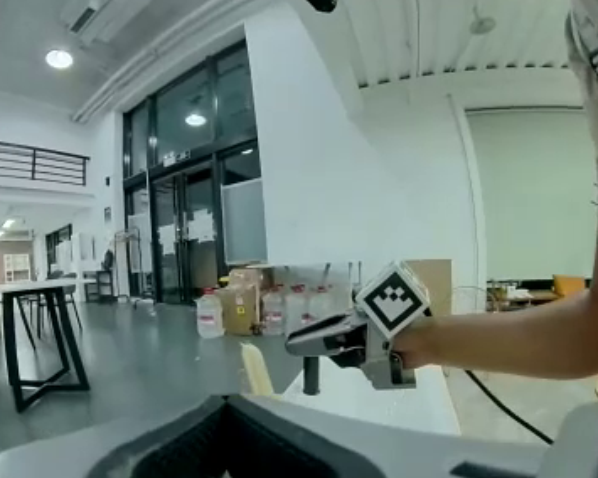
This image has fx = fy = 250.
At what distance from the camera does the spot seen at column 255, row 369 appear? Round it. Say it as you would aloud.
forty centimetres
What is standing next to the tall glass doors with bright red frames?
The frames of the tall glass doors are dark, not bright red, and there are a cardboard box and clear plastic jugs on the floor near them.
Estimate the real-world distance between the spot at pixel column 128, row 78 and the spot seen at column 255, row 369. Round it. Say it as you would aloud.
six hundred fifteen centimetres
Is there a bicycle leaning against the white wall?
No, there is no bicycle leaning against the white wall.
Need depth of the spot at pixel column 351, row 147 from the camera. Round it. Say it as you would aloud.
three hundred four centimetres
What depth would a depth sensor at the camera report for the spot at pixel column 169, row 219? Round it. Say it as you would aloud.
four hundred forty-two centimetres
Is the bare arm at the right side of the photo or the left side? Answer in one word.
Right
